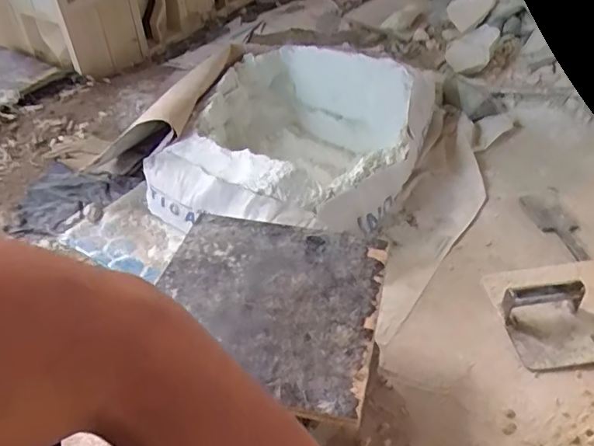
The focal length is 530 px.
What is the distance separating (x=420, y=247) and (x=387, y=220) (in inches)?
2.93

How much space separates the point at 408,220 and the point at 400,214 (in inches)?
0.78

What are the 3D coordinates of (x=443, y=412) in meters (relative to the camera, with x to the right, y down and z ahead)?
(0.179, 0.232, 0.643)

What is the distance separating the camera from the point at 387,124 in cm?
101.4

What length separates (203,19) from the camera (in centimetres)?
167.9

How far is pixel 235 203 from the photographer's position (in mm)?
790

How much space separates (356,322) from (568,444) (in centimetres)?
29.8

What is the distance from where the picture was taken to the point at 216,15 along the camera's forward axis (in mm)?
1735

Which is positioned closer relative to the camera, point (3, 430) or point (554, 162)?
point (3, 430)

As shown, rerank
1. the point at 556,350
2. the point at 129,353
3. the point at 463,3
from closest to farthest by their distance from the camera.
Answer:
the point at 129,353 < the point at 556,350 < the point at 463,3

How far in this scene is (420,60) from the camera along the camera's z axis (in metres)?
1.419

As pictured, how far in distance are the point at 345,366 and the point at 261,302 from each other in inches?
4.50

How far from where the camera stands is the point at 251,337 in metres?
0.526

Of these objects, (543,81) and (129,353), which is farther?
(543,81)

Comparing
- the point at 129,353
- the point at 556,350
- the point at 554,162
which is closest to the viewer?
the point at 129,353

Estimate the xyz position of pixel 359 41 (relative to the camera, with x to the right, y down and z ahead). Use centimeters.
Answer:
(17.0, -49.6, 144.3)

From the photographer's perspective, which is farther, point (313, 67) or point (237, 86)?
point (313, 67)

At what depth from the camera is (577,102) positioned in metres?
1.139

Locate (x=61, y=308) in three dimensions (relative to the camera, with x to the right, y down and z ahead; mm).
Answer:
(-86, 31, 192)

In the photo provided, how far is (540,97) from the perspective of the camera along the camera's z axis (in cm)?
117.4

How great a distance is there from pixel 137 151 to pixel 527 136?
78.1 cm

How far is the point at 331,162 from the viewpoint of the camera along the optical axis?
1022mm

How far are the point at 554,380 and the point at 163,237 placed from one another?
1.973ft
